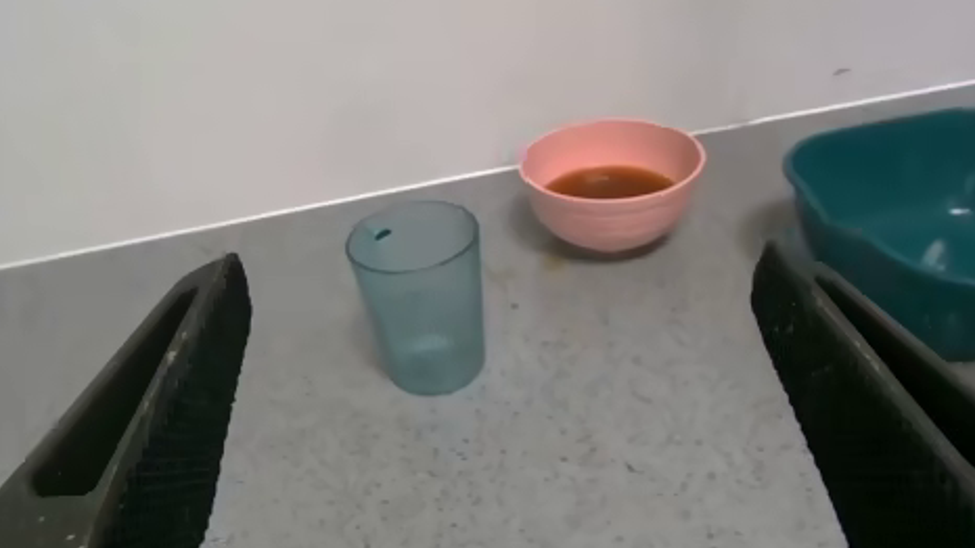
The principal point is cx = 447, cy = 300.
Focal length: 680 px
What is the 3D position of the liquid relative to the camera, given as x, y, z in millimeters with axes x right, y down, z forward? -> (139, -108, 607)
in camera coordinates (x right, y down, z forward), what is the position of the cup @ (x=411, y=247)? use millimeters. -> (-25, -37, 470)
